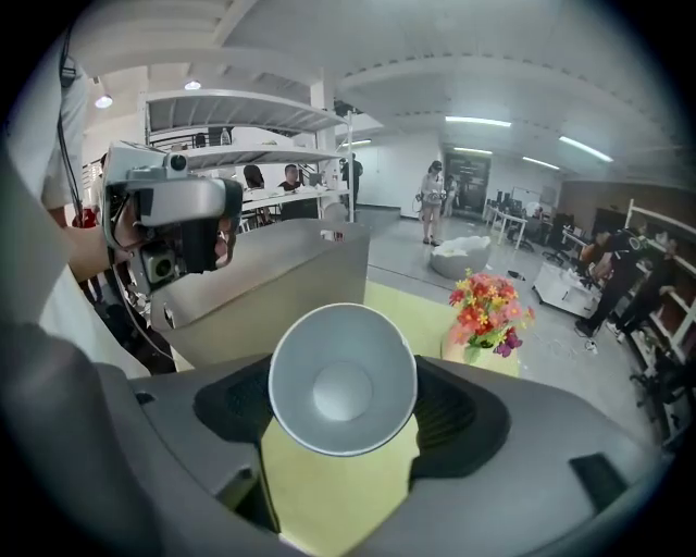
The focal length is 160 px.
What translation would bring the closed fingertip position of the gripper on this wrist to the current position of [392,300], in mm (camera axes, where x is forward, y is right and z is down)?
(386, 151, 21)

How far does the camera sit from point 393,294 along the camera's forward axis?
0.522 metres

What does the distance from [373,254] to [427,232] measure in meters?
1.415

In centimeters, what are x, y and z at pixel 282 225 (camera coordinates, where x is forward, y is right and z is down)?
(41.3, -16.9, -13.7)

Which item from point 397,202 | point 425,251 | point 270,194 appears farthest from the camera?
point 397,202

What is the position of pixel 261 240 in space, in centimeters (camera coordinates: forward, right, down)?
(37.8, -20.9, -8.9)

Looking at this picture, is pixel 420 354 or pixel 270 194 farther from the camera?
pixel 270 194

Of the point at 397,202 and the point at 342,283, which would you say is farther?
the point at 397,202

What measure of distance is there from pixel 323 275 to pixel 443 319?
0.376 metres

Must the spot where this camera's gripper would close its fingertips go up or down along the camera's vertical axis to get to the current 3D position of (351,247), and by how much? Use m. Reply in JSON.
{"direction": "up", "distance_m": 0.100}

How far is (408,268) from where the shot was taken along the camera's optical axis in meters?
2.347

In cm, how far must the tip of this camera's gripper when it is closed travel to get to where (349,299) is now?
21.3

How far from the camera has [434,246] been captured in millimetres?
3135

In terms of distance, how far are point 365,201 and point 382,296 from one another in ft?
21.101

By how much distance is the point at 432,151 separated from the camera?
4066mm

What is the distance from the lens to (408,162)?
4626 mm

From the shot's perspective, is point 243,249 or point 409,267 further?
point 409,267

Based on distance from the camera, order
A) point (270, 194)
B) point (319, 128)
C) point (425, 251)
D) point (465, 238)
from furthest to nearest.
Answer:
point (425, 251) > point (465, 238) > point (319, 128) > point (270, 194)

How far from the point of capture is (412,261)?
2.531 meters

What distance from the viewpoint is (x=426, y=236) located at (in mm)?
3269

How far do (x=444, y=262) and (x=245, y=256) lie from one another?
226.2cm

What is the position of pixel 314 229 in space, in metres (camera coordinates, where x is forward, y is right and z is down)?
(0.433, -0.083, -0.131)

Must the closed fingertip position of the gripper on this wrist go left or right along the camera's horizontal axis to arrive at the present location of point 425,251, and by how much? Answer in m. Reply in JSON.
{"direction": "right", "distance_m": 1.511}

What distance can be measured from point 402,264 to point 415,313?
2.145 metres

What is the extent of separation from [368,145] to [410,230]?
144.18 inches

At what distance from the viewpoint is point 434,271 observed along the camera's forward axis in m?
2.235

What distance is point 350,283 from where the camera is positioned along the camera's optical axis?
0.297 metres
